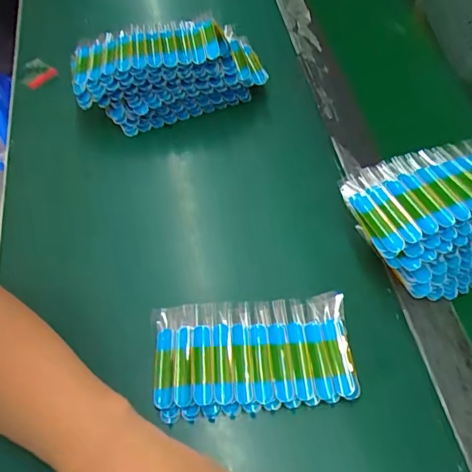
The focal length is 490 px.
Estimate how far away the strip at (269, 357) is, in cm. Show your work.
Edge pixels: (154, 370), (350, 345)
True size ≈ 15.8 cm
Size in the image = √((350 − 154)² + (370 − 345)²) = 198 px
Distance from the camera = focal length × true size / size in the image = 490 × 15.8 / 198 = 39.1 cm
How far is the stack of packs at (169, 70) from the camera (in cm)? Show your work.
Edge pixels: (75, 100), (251, 47)
True size ≈ 20.0 cm
Size in the image = √((251 − 75)² + (100 − 47)²) = 184 px
Distance from the camera = focal length × true size / size in the image = 490 × 20.0 / 184 = 53.3 cm
